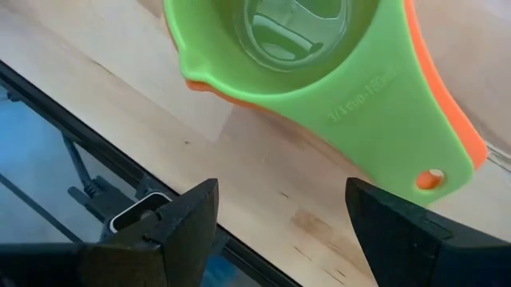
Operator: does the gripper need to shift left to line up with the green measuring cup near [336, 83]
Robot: No.
